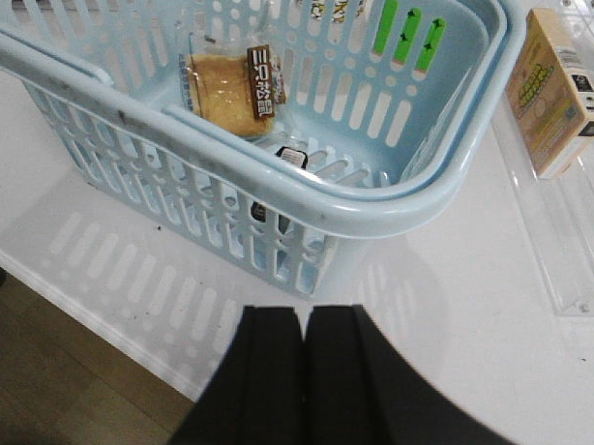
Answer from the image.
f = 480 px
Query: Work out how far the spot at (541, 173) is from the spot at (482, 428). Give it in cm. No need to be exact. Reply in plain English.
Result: Close to 45 cm.
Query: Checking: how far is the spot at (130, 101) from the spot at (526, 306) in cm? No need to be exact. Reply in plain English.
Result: 35 cm or so.
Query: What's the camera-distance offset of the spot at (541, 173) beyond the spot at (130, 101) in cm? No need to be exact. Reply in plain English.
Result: The spot at (541, 173) is farther by 24 cm.
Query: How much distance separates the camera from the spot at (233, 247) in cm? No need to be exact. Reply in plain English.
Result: Its depth is about 37 cm.
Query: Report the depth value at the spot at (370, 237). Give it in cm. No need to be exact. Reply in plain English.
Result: That's 22 cm.
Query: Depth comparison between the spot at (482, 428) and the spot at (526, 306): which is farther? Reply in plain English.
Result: The more distant is the spot at (526, 306).
